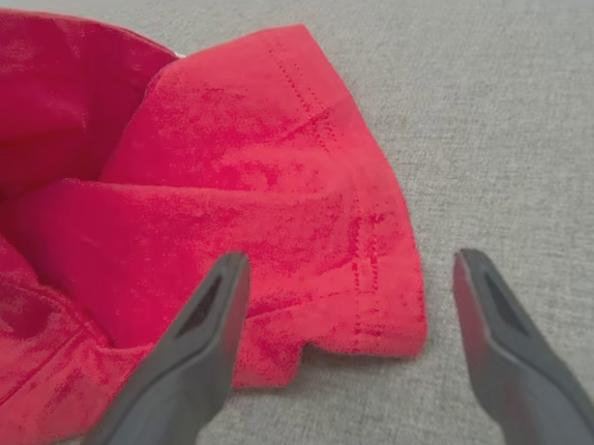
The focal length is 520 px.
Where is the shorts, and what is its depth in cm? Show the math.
Pixel: (96, 223)
Opposite edges: (54, 15), (54, 441)
Size in the image = 441 - 15 = 426 px
Actual size ≈ 11.7 cm
Distance from the camera = focal length × actual size / size in the image = 520 × 11.7 / 426 = 14.3 cm
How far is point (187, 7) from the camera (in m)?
0.326
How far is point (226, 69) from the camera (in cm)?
17.9
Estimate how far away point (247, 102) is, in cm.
17.5
